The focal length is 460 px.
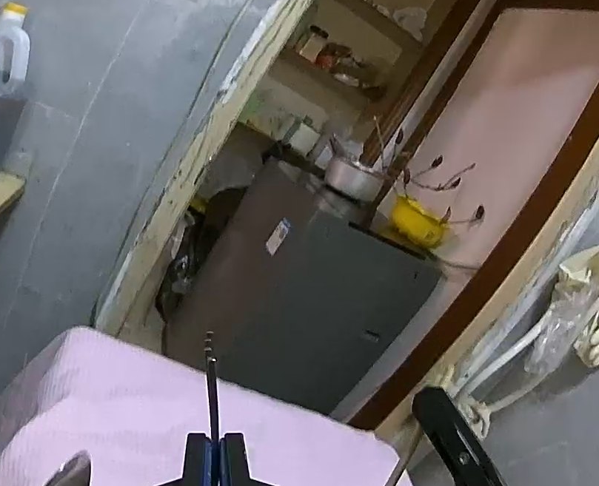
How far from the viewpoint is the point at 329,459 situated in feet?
1.55

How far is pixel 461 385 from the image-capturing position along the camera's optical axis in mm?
914

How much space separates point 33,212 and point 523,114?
1.46m

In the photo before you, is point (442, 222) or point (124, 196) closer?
point (124, 196)

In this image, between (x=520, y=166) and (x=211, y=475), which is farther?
(x=520, y=166)

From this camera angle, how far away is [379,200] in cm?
151.8

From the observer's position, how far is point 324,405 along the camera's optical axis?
145.2cm

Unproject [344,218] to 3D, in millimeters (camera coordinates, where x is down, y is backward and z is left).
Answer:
(-66, -1209, -120)

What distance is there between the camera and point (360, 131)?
2087 millimetres

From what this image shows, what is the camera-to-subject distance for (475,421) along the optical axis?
85.6cm

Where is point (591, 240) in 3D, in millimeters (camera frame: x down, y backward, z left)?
(-40, -889, -669)

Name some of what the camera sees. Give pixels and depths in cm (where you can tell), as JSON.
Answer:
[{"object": "grey fridge", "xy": [294, 288], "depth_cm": 122.4}, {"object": "thin dark stick", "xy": [210, 385]}, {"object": "pink cloth", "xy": [294, 435], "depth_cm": 46.7}]

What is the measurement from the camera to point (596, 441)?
0.70 metres

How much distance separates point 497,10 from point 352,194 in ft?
3.96

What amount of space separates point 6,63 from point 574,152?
1107 mm

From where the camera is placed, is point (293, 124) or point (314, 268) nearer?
point (314, 268)

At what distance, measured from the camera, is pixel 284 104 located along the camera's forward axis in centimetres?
199.4

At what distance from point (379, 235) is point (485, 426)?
584 millimetres
